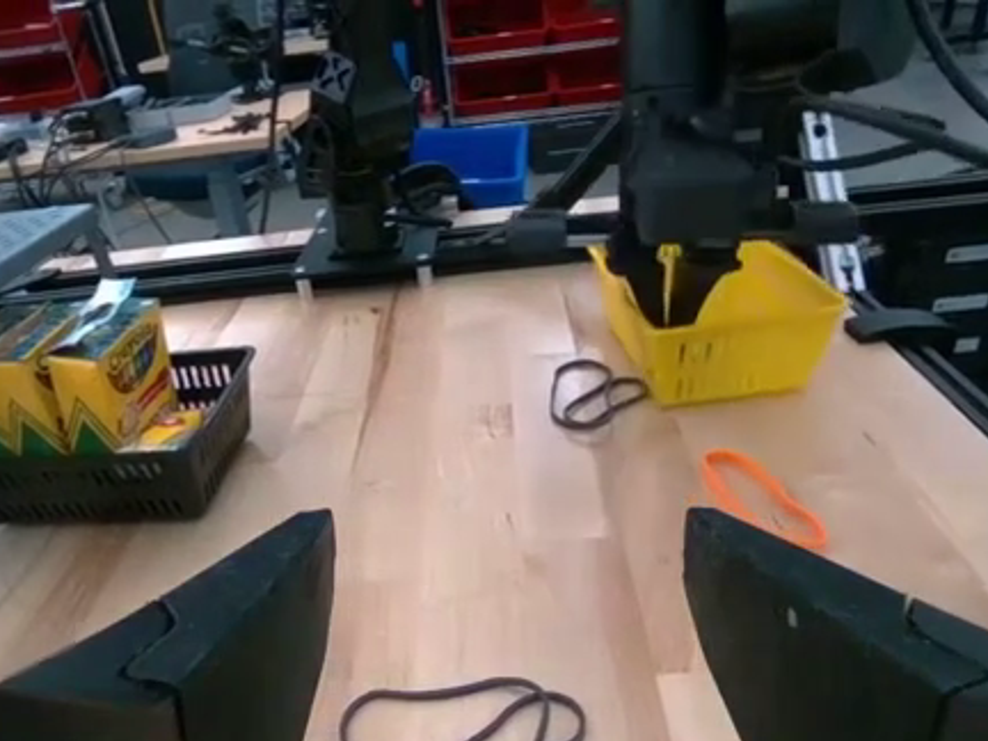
In order to be centred horizontally, the yellow-and-green crayon box at (108, 362) would have to be shifted to the right.
From the jaws, the yellow tray at (749, 351) is off to the right as seen in the photo.
